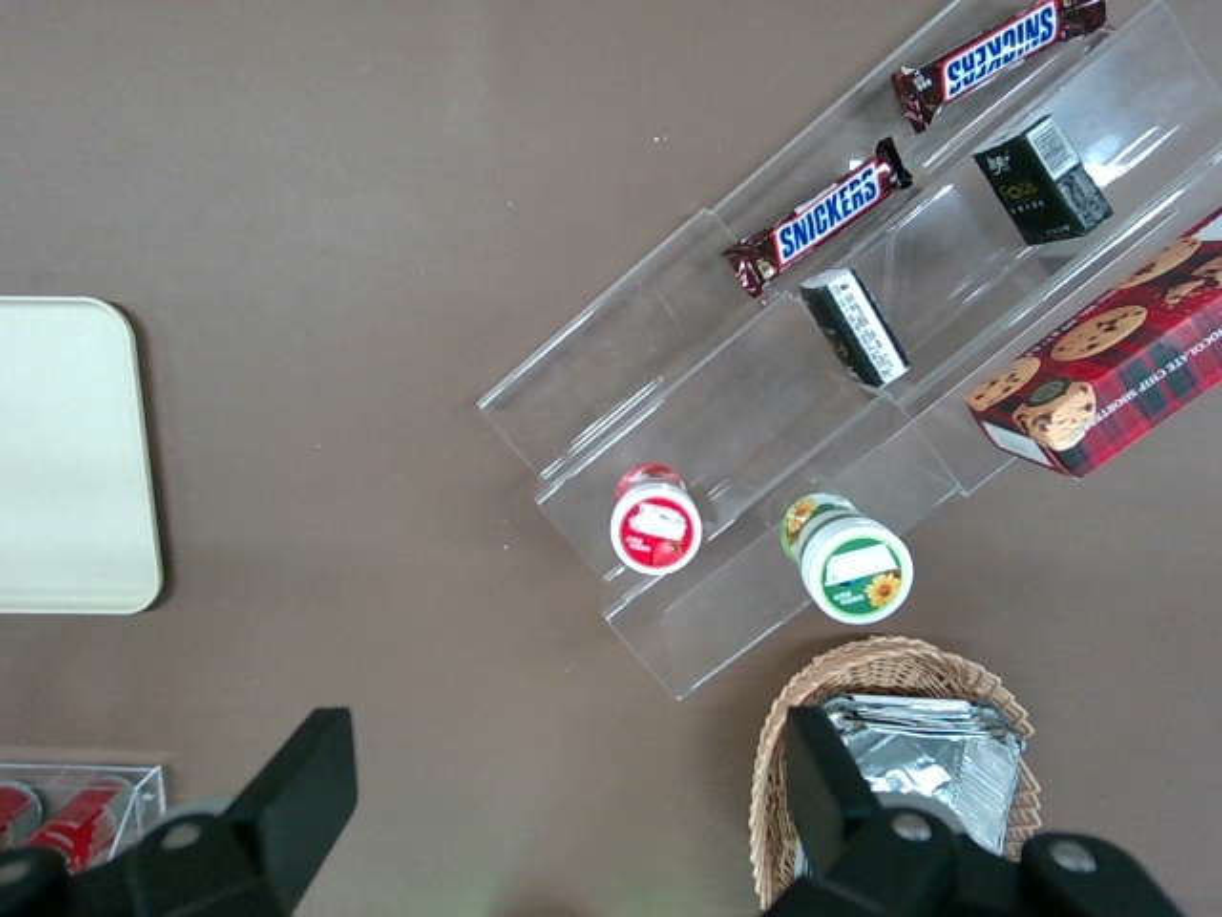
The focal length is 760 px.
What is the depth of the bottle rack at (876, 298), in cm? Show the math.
True size: about 26.9 cm
Endpoints: (765, 164), (1008, 458)
Apparent size = sqrt((1008 - 765)^2 + (458 - 164)^2) = 381 px
Distance = focal length * true size / apparent size = 760 * 26.9 / 381 = 53.7 cm
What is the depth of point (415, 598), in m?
0.63
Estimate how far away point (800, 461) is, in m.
0.54
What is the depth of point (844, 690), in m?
0.62
